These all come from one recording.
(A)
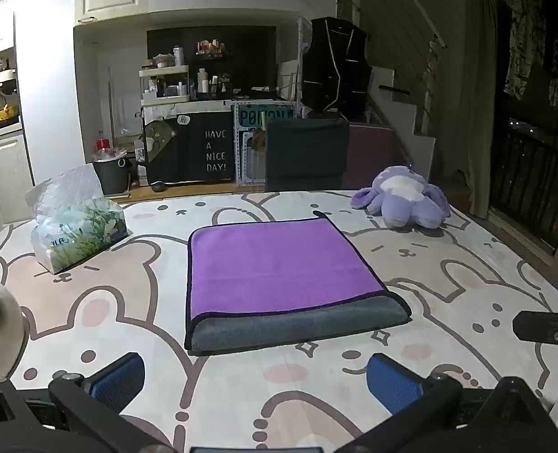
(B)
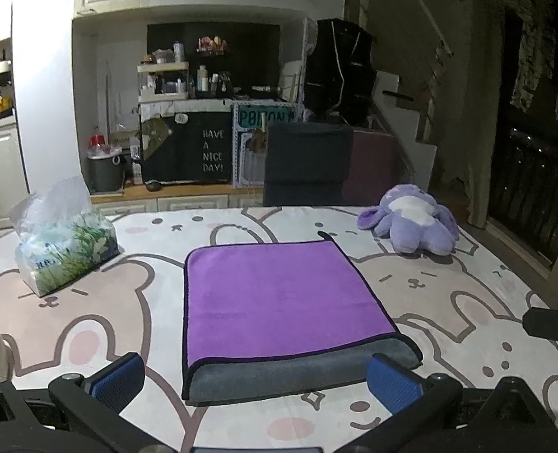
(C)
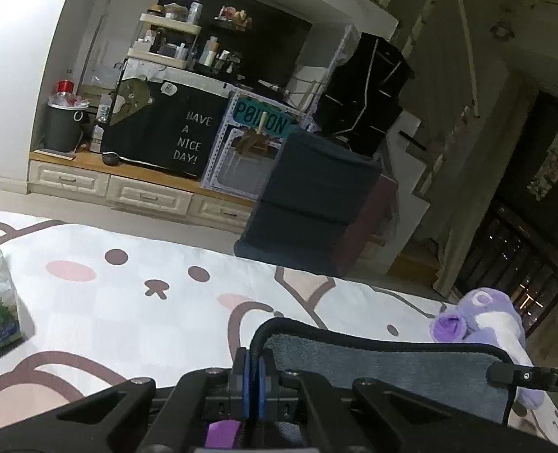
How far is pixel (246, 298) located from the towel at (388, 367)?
17.8cm
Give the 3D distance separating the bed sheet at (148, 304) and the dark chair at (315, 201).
87.6cm
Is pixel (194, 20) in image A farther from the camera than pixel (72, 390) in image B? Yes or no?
yes
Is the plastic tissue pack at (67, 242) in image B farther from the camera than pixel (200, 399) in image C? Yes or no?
yes
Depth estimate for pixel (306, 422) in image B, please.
30.5cm
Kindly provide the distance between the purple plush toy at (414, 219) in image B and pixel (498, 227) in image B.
264.3cm
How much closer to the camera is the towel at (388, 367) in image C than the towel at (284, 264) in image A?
33.9cm
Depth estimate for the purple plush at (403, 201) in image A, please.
67.9cm
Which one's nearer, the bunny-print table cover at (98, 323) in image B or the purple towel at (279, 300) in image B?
the bunny-print table cover
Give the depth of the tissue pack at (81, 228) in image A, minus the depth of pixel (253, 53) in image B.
-174.2cm
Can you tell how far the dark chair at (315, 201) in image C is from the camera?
110.3cm
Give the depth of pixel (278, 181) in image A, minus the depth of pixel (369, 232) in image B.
74.1cm
